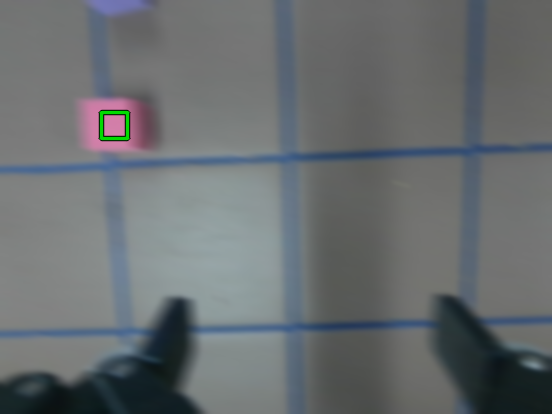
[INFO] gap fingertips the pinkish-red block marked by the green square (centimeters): 40
